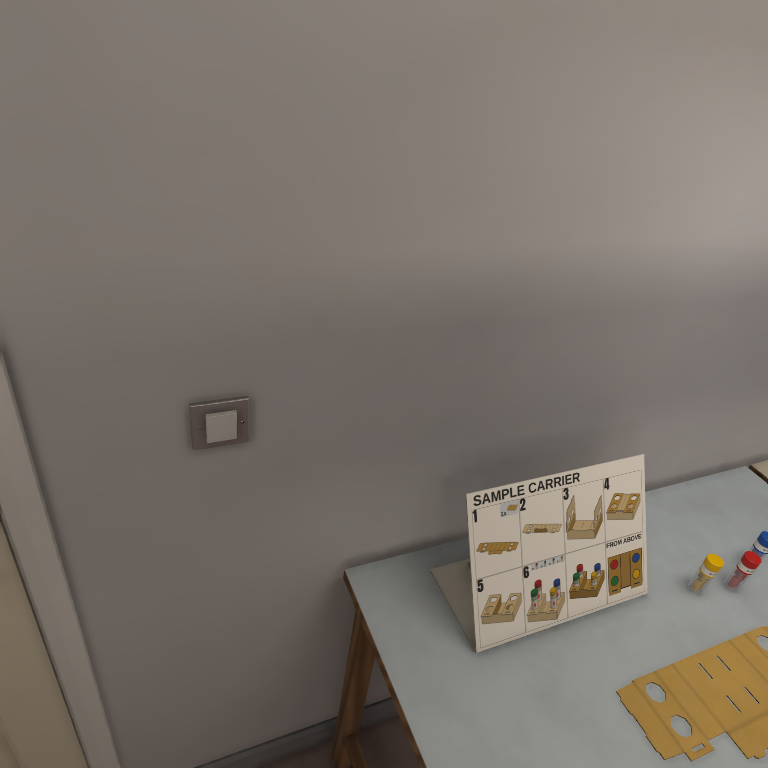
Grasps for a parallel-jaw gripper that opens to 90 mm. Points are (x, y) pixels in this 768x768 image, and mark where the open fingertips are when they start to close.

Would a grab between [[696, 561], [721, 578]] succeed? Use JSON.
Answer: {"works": true}

